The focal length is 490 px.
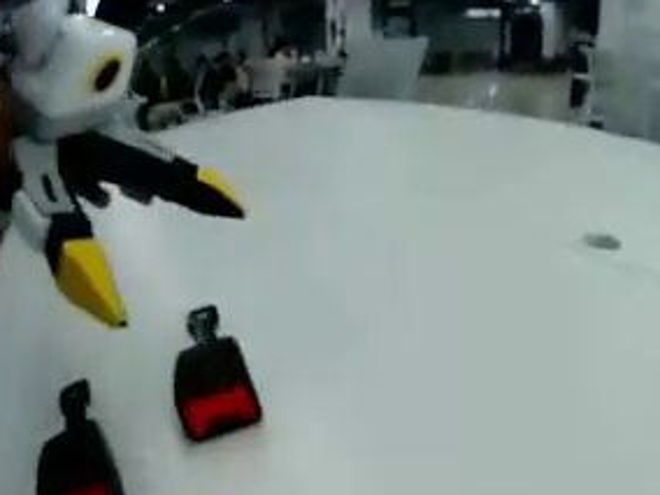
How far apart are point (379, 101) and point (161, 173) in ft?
4.448

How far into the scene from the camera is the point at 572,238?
18.18 inches

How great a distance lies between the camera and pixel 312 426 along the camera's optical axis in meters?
0.271

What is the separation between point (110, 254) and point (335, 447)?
1.508 feet

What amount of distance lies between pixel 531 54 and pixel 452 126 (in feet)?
16.456

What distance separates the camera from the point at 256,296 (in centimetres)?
43.1

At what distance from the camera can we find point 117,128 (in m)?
0.320

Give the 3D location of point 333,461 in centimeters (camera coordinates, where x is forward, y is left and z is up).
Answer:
(24.4, 0.2, -11.2)

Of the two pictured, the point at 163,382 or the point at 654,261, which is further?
the point at 654,261

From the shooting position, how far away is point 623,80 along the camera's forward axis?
3.477 feet

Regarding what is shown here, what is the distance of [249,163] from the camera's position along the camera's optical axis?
3.023ft

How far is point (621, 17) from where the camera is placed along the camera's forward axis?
398.3 cm

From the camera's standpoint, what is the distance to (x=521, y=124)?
108.0 centimetres

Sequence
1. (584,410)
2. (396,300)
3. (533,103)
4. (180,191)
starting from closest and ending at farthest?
(584,410)
(180,191)
(396,300)
(533,103)

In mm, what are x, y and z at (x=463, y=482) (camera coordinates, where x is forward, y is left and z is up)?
(215, -61, -115)

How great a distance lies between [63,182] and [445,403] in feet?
0.853

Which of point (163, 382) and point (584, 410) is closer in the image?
point (584, 410)

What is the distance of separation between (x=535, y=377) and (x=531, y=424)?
43 mm

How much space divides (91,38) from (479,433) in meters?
0.321

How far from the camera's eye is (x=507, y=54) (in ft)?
17.504

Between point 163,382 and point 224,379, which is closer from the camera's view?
point 224,379

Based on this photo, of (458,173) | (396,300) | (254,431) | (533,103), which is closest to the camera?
(254,431)

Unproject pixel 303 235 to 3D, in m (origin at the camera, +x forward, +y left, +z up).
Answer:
(0.547, 0.030, 0.013)
